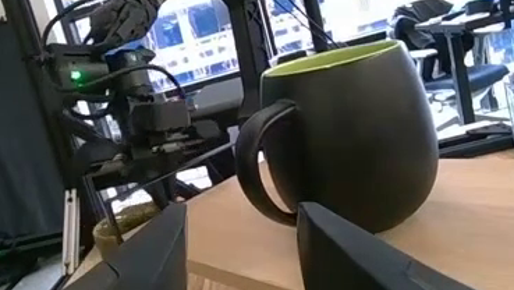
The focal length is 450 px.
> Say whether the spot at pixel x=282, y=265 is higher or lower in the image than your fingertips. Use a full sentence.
In the image, the spot at pixel x=282, y=265 appears lower than the fingertips.
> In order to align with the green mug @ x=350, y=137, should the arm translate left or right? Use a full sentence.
To bring the tool in line with the green mug @ x=350, y=137, nudge it right.
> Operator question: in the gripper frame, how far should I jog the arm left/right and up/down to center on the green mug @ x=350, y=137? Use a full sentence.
The alignment correction needed for the green mug @ x=350, y=137 in the gripper's frame is 6.6 centimeters to the right and 2.6 centimeters down.
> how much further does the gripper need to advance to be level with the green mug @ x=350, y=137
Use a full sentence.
The remaining forward travel before the fingers are even with the green mug @ x=350, y=137 is 13.2 centimeters.
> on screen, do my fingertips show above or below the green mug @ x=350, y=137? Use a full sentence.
The fingertips appear below the green mug @ x=350, y=137 in the photo.
